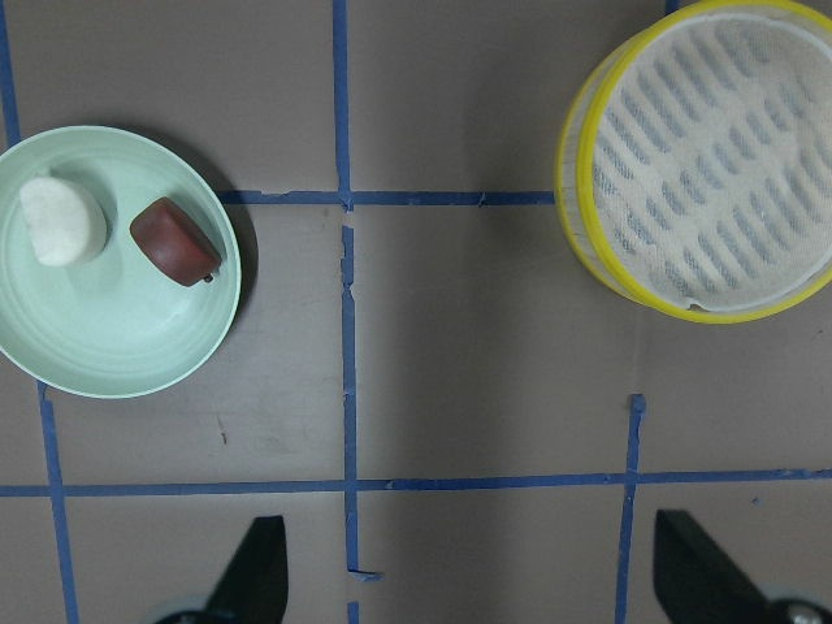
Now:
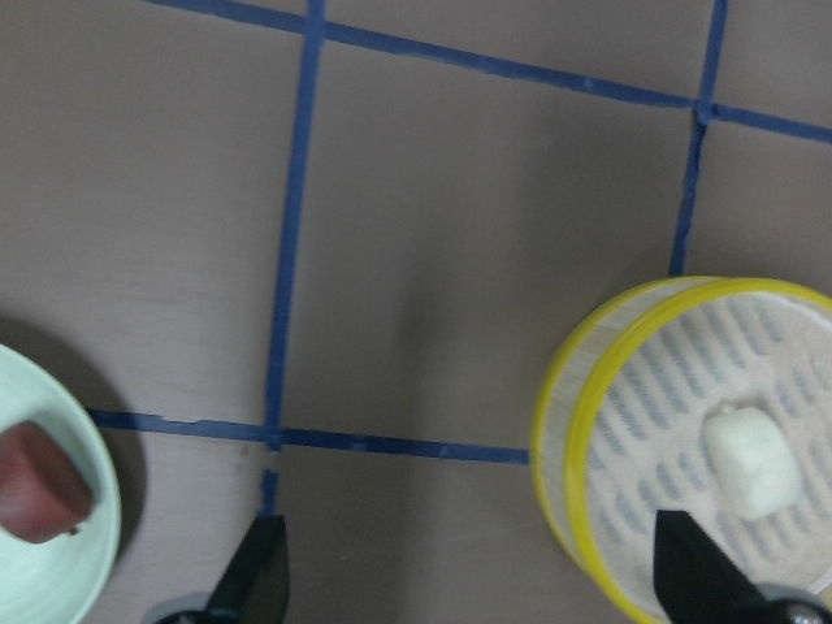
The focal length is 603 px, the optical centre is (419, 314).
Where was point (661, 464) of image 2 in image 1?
[665, 183]
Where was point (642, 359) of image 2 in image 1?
[641, 91]
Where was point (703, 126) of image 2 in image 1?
out of view
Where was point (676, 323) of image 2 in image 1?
[670, 56]
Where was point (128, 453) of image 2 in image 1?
[239, 222]
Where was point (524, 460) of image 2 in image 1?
[551, 200]
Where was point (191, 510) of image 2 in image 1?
[293, 263]
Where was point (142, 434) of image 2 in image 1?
[248, 207]
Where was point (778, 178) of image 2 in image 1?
out of view
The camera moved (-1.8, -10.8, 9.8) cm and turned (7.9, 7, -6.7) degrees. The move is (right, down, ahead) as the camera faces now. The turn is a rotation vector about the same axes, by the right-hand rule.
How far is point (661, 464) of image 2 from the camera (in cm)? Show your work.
Match in image 1: (665, 183)
Lens distortion: small
With the camera's turn undone = (665, 183) rotated by (-7.9, -7, 6.7) degrees = (587, 295)
Disparity in y = 295 - 464 = -169 px
Pixels from centre = 295 - 314 = -19 px
Depth = (focal length × move down - pixels from centre × move ahead) / disparity = (603 × (-10.8) - (-19) × 9.8) / (-169) = (-6512.4 - (-186.2)) / (-169) = -6326.2 / (-169) = 37.4 cm
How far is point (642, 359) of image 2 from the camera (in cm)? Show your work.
Match in image 1: (641, 91)
Lens distortion: small
With the camera's turn undone = (641, 91) rotated by (-7.9, -7, 6.7) degrees = (572, 209)
Disparity in y = 209 - 359 = -150 px
Pixels from centre = 209 - 314 = -105 px
Depth = (focal length × move down - pixels from centre × move ahead) / disparity = (603 × (-10.8) - (-105) × 9.8) / (-150) = (-6512.4 - (-1029)) / (-150) = -5483.4 / (-150) = 36.6 cm
